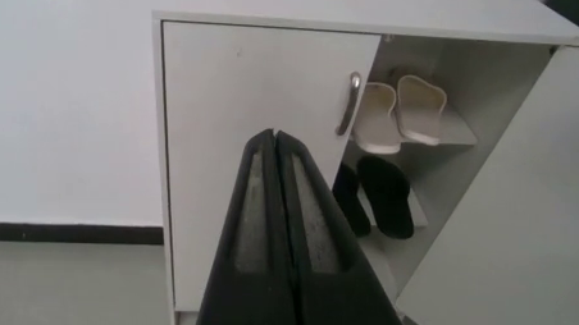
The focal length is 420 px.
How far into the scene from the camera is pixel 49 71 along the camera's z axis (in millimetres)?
816

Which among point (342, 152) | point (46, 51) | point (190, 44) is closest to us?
point (190, 44)

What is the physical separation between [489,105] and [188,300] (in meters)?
0.706

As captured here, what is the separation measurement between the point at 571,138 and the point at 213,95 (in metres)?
0.528

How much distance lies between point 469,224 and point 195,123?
0.553m

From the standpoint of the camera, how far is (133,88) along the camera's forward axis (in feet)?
2.863

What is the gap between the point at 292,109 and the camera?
23.43 inches

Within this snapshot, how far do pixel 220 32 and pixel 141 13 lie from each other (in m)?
0.362

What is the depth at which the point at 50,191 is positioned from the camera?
3.364 ft

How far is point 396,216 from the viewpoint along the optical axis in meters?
0.941

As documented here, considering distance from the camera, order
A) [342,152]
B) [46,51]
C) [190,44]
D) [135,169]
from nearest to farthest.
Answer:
[190,44], [342,152], [46,51], [135,169]

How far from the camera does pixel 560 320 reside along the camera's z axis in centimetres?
79.5

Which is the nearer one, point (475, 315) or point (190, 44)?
point (190, 44)

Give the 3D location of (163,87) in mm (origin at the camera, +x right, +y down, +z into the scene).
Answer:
(-165, -97, 526)

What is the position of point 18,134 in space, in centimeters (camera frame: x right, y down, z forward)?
(-63.1, -6.4, 90.1)

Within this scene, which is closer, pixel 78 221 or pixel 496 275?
pixel 496 275

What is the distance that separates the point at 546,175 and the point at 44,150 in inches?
40.15

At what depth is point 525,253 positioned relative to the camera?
0.782 meters

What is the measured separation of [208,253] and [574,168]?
61.7 cm

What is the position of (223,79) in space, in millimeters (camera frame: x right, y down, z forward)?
(-88, -108, 542)

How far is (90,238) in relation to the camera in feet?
3.788

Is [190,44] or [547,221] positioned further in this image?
[547,221]

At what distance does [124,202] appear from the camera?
1.091 m
